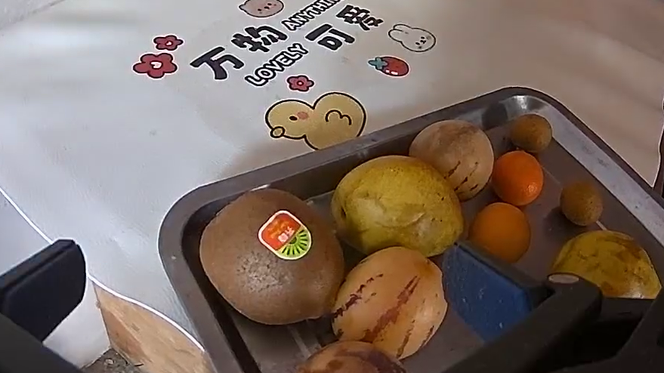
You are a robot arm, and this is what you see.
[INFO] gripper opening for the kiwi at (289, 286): 57 mm
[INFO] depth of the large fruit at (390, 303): 221 mm
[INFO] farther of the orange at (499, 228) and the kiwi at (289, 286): The orange
